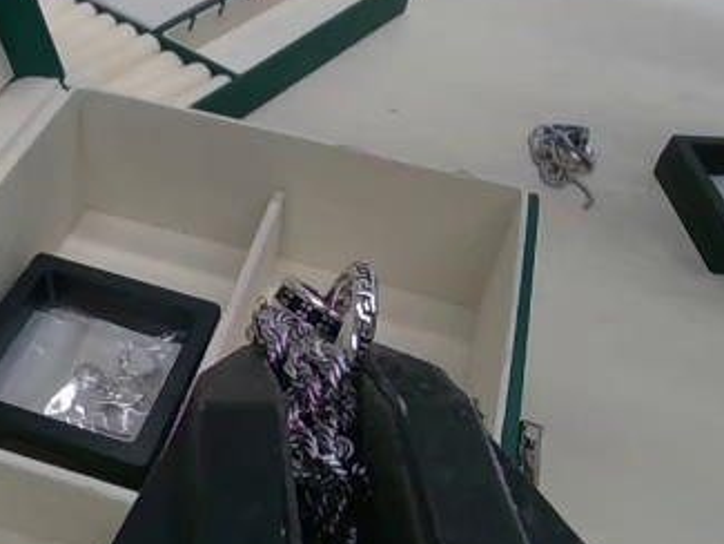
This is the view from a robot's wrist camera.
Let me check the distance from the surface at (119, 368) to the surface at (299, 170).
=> 93 mm
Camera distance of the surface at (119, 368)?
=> 272 mm
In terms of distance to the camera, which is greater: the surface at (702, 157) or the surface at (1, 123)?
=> the surface at (702, 157)
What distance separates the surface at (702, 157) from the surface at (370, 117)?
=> 146 mm
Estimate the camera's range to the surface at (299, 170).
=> 308 mm
